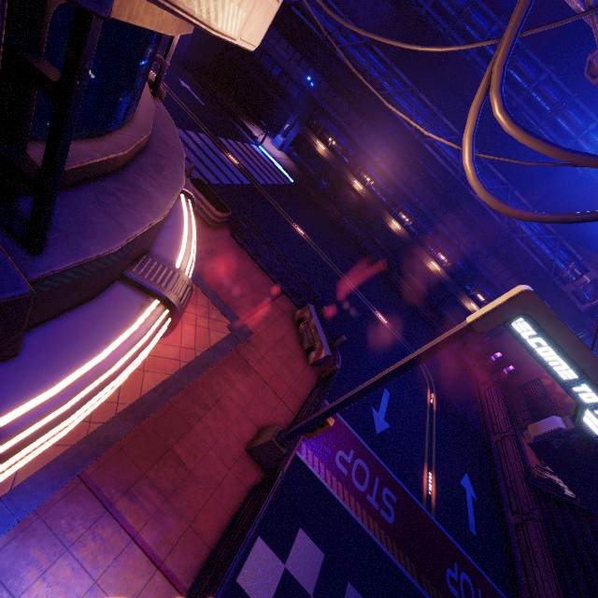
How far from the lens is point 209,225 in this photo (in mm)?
13258

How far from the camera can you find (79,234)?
2.26 meters

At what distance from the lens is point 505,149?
1550 inches

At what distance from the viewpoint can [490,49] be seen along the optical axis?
2261 centimetres

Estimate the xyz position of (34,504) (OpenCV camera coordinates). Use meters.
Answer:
(-4.40, 3.40, 4.96)

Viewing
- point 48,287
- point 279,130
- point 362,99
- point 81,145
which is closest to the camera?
point 48,287

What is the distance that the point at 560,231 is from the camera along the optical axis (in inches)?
1169

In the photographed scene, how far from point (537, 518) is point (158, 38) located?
78.5 feet

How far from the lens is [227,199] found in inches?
639

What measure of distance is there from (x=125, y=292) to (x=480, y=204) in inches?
1120

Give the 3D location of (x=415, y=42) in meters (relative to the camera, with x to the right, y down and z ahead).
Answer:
(12.26, -27.03, 31.52)

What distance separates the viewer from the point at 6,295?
1.67 meters

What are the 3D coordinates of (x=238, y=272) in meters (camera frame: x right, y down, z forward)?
(-2.52, -1.11, 12.50)

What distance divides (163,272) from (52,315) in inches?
45.4

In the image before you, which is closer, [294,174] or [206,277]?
[206,277]

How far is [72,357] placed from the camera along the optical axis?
2.38 meters

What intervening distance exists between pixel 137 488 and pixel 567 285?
95.3 ft

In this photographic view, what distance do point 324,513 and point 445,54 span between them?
41.1 m

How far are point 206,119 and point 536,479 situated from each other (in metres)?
32.7

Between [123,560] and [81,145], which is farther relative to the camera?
[123,560]

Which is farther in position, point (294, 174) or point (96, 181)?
point (294, 174)

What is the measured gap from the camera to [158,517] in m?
5.91

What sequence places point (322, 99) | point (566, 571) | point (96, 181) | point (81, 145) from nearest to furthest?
1. point (81, 145)
2. point (96, 181)
3. point (566, 571)
4. point (322, 99)
